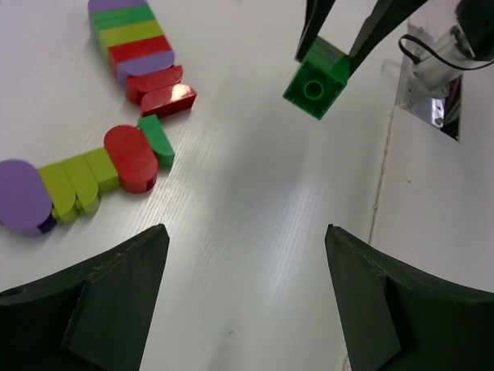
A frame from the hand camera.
The sideways direction that takes the gripper toward the green brick at 116,18 is left.
the on-screen vertical direction for getting the green lego at 320,77 to the green brick at 116,18 is up
Relative to the green brick at 116,18, the green lego at 320,77 in camera depth is closer.
The photo shows the green lego at 320,77, relative to the green brick at 116,18, on the right.
